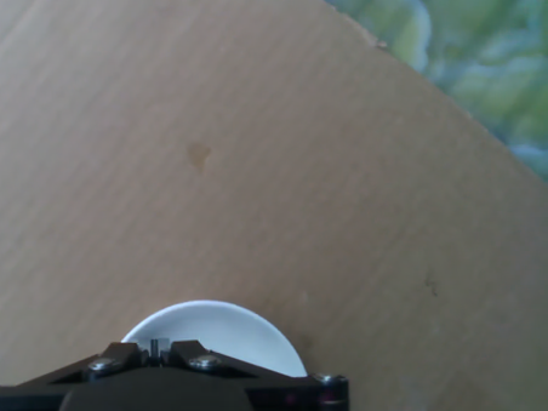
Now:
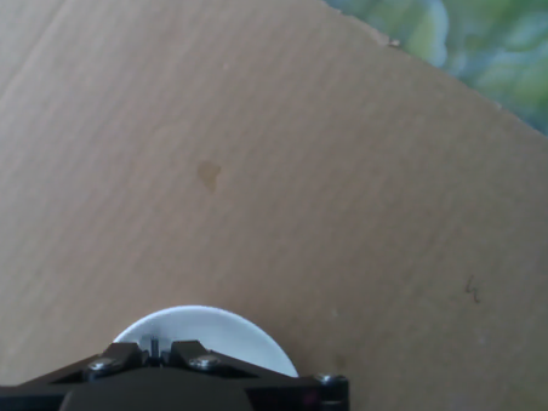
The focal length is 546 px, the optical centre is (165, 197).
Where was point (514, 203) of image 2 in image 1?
[474, 206]
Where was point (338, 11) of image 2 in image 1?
[333, 8]
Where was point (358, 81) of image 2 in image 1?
[345, 78]
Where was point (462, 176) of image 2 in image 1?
[431, 177]
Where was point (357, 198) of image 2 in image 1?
[334, 190]
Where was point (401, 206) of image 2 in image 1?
[374, 201]
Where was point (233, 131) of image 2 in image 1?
[223, 115]
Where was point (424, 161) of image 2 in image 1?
[399, 161]
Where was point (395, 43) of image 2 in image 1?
[383, 45]
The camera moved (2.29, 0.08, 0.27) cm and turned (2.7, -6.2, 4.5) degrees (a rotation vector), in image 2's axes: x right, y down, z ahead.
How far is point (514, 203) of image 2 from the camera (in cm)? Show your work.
In image 1: (474, 206)
Lens distortion: small
With the camera's turn undone = (474, 206) rotated by (-2.7, 6.2, -4.5) degrees = (558, 205)
Disparity in x = 558 − 514 = 44 px
Pixels from centre = 558 − 165 = 393 px
Depth = (focal length × move right − pixels from centre × move ahead) ÷ disparity = (546 × 2.29 − 393 × 0.27) ÷ 44 = (1250.34 − 106.11) ÷ 44 = 1144.23 ÷ 44 = 26.0 cm
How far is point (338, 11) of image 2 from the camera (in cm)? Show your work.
In image 1: (333, 8)
Lens distortion: small
With the camera's turn undone = (333, 8) rotated by (-2.7, 6.2, -4.5) degrees = (382, 15)
Disparity in x = 382 − 338 = 44 px
Pixels from centre = 382 − 165 = 217 px
Depth = (focal length × move right − pixels from centre × move ahead) ÷ disparity = (546 × 2.29 − 217 × 0.27) ÷ 44 = (1250.34 − 58.59) ÷ 44 = 1191.75 ÷ 44 = 27.1 cm
